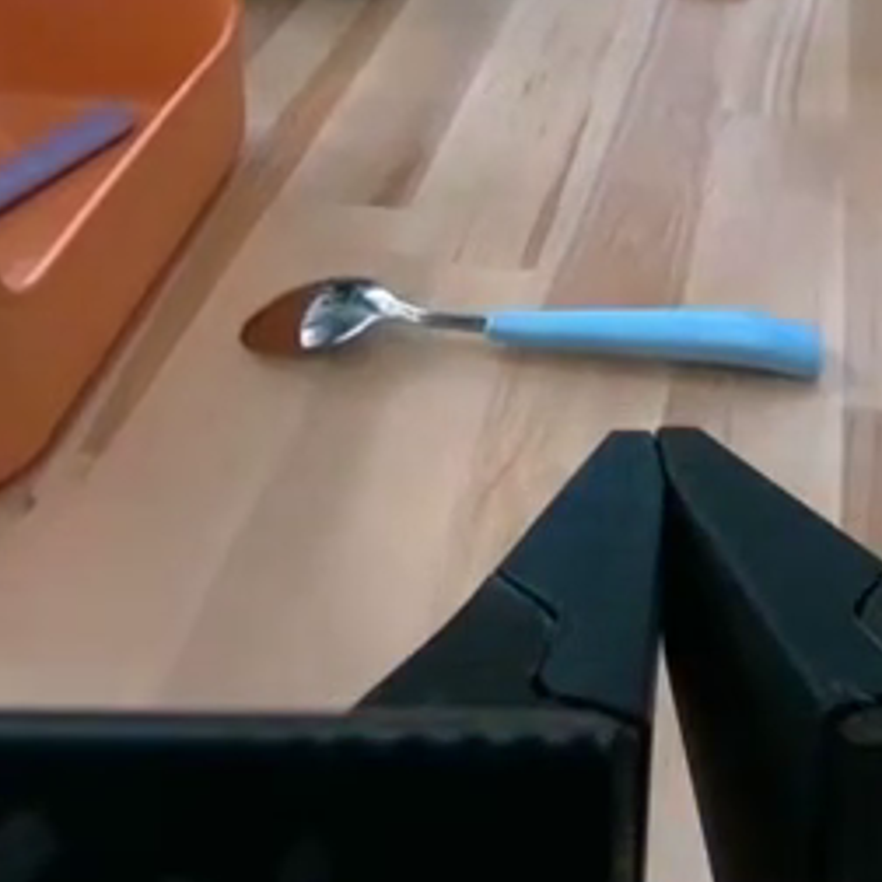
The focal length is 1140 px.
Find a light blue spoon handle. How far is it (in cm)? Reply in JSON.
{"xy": [687, 334], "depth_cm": 29.0}
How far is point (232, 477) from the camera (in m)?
0.272
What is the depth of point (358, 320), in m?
0.307
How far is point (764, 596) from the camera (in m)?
0.071
